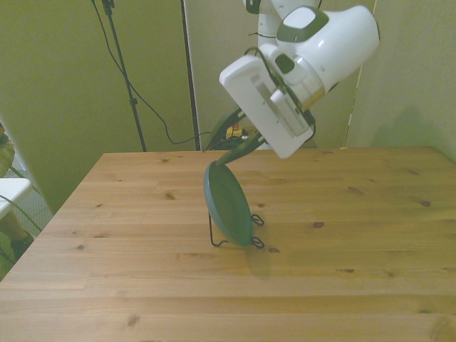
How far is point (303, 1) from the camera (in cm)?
62.7
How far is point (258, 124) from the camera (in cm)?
48.5
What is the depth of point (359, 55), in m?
0.44
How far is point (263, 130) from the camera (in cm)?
49.3
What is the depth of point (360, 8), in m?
0.44
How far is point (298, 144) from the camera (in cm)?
52.4
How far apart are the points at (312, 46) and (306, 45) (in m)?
0.01
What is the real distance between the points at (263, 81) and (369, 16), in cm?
18.6
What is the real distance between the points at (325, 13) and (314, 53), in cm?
9.4
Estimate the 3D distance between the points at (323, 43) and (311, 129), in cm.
15.3
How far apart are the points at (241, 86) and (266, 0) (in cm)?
49.4
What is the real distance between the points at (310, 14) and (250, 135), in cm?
22.3
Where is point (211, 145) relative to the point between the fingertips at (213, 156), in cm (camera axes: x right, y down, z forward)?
-0.1, -1.8, -2.4
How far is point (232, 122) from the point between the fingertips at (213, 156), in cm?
7.6
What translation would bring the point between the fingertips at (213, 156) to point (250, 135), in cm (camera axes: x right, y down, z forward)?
6.8, -3.9, -0.4
